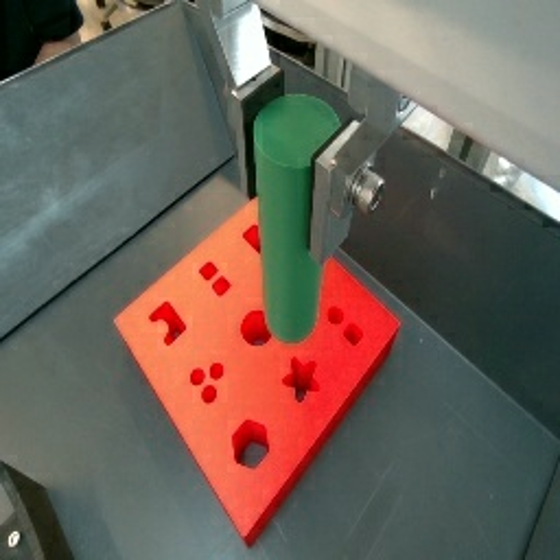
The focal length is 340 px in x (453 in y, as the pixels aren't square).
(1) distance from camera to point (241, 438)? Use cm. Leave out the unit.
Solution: 33.6
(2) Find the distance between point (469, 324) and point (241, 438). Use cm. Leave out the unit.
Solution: 27.1
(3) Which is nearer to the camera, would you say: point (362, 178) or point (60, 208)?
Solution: point (362, 178)
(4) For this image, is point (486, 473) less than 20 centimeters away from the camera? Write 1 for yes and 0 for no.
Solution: 0
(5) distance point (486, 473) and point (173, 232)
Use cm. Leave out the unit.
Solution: 44.3
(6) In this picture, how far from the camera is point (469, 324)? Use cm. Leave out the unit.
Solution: 38.7
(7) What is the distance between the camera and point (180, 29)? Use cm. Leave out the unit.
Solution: 54.2
